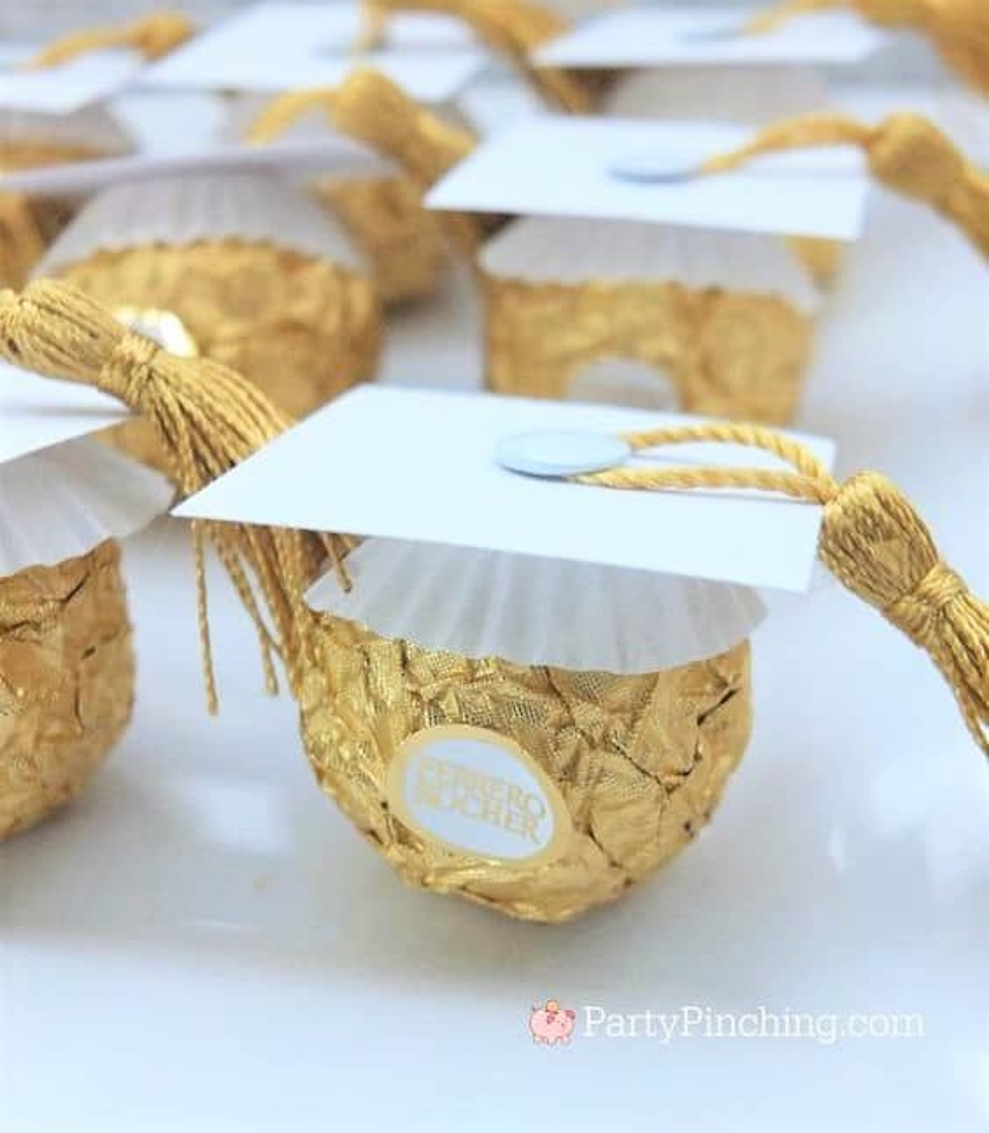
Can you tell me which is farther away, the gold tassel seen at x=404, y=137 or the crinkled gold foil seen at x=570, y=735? the gold tassel
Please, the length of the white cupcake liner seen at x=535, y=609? approximately 29 millimeters
